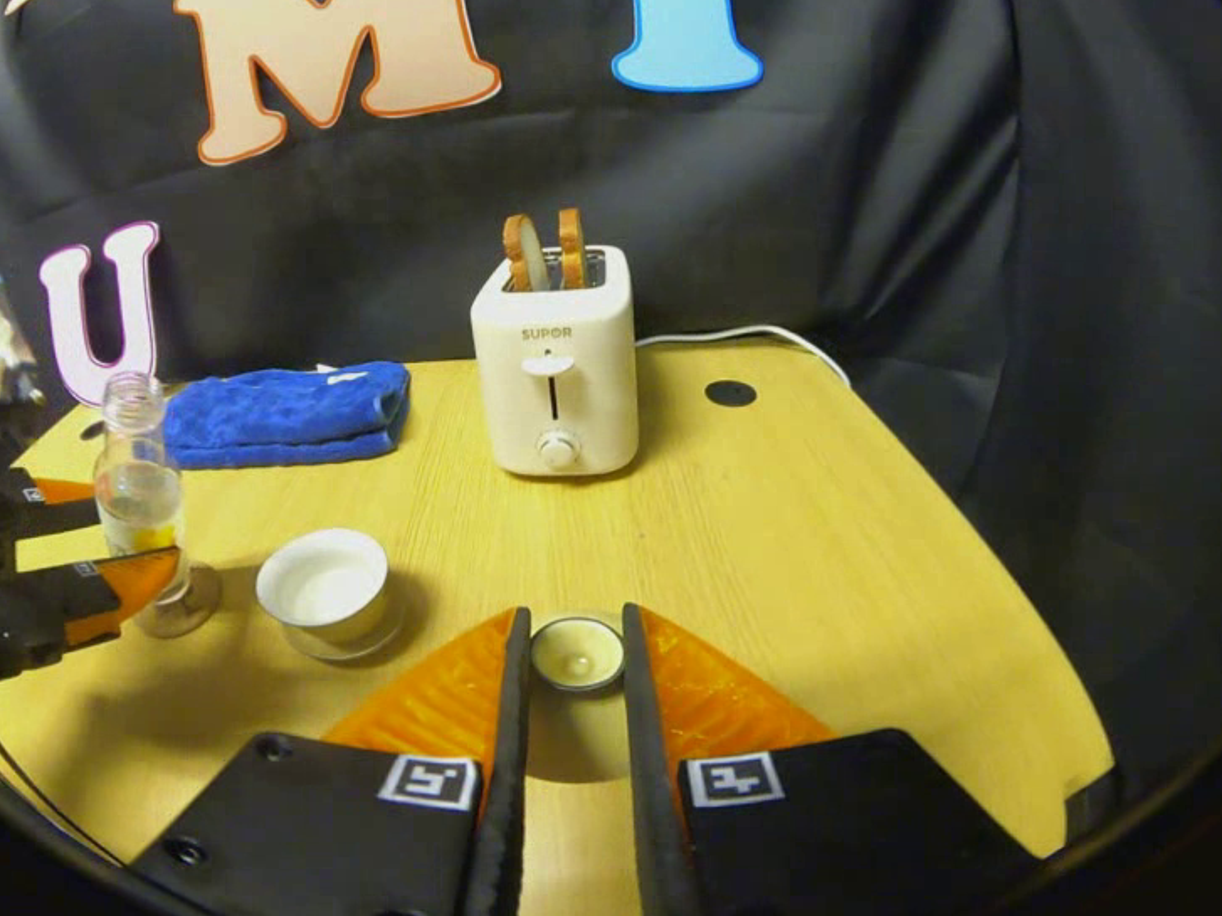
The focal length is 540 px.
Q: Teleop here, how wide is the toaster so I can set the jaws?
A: 11.9 centimetres
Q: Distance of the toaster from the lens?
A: 38.4 centimetres
